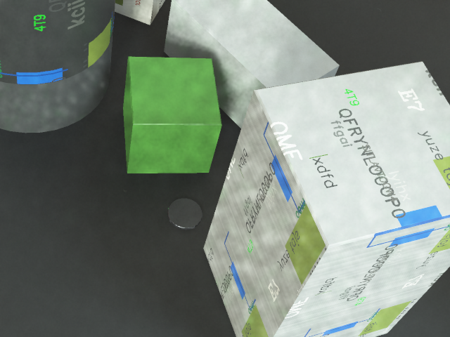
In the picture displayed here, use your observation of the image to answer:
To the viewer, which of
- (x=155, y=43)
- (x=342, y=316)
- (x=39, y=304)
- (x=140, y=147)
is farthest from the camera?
(x=155, y=43)

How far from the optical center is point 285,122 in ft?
0.875

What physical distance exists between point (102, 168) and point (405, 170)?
18.2cm

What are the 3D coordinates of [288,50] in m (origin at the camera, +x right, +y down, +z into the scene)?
(0.034, -0.064, 0.404)

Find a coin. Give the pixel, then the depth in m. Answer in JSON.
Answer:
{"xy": [185, 213], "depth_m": 0.384}

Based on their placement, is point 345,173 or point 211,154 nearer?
point 345,173

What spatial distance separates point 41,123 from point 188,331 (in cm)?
13.5

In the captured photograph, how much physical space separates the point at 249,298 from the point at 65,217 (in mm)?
108

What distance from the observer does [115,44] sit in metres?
0.443

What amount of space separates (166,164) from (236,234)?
8.2cm

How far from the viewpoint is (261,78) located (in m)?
0.388

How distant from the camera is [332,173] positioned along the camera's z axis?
25.8cm

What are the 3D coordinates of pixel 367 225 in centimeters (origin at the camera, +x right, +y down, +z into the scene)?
(4.7, 1.9, 24.8)

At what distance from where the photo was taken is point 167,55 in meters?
0.445

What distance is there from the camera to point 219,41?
398 mm

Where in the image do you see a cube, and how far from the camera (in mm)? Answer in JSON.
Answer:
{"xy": [170, 115], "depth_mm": 365}

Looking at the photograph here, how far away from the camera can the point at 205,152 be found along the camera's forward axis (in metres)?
0.386

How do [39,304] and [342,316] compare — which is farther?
[39,304]

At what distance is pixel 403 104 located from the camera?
0.282 m
